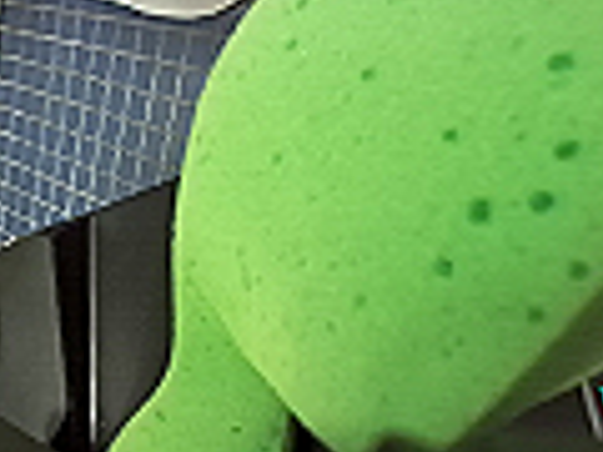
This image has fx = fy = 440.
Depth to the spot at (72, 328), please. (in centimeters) 43.5 cm
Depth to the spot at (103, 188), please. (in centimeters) 74.9 cm
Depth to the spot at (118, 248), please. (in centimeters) 44.6 cm
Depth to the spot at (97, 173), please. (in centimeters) 75.1 cm
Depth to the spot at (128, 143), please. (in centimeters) 71.8 cm
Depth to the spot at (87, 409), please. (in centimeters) 42.8 cm
